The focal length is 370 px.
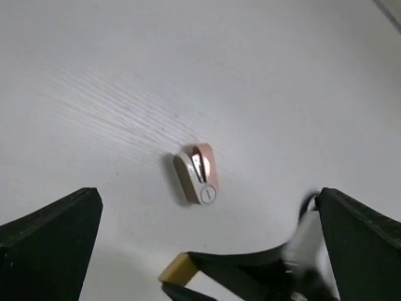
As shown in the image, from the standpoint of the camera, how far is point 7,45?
1.040 ft

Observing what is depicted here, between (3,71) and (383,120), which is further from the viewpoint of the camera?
(383,120)

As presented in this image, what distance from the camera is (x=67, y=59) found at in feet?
1.126

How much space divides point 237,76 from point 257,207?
16.8cm

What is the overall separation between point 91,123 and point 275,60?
262 mm

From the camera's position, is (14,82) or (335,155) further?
(335,155)

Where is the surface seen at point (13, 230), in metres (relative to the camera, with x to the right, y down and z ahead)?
(-0.050, 0.021, 0.100)

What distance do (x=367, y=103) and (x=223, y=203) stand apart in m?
0.338

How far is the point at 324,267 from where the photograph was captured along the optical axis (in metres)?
0.198

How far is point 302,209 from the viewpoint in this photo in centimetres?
51.4

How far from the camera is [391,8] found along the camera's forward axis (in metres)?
0.652

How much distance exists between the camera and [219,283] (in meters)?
0.325

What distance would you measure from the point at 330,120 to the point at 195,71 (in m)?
0.249

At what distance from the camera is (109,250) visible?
36.2cm

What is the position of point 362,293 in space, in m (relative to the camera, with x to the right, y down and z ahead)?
(0.047, 0.042, 0.102)

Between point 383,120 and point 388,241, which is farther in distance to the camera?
point 383,120

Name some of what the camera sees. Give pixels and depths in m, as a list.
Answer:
- eraser [175, 268]: 0.322 m

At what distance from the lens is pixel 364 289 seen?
0.101 metres
